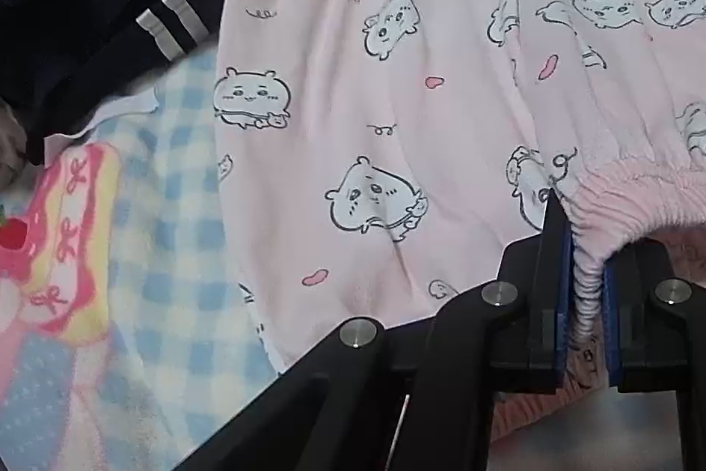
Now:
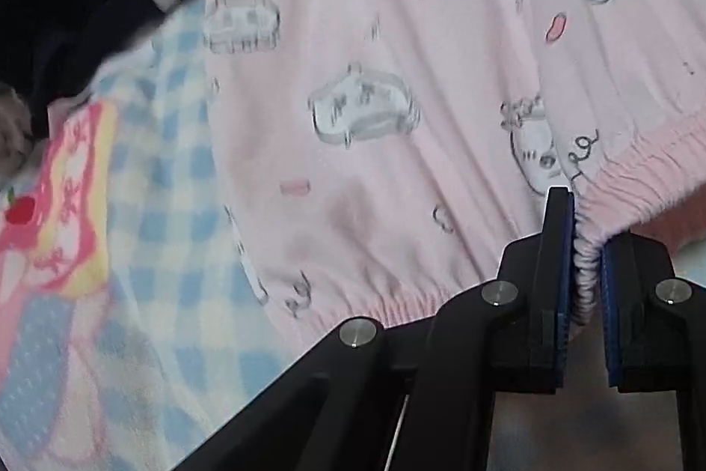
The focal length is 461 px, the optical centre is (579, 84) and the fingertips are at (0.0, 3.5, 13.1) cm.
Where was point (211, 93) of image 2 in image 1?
[219, 168]
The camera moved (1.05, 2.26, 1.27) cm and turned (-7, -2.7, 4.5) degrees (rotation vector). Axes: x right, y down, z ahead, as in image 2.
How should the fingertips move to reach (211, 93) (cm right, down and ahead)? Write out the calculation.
Same point in image 1: (219, 168)
Lens distortion: too large to triangulate
Depth by eye ≈ 13.7 cm
Right of the camera ≈ -14.3 cm
Down from the camera ≈ 0.4 cm
From the fingertips = (right, down, depth) - fingertips = (-14.3, 0.4, 13.7) - (0.0, 3.5, 13.1) = (-14.3, -3.1, 0.6) cm
Would the fingertips close on that exact spot? no
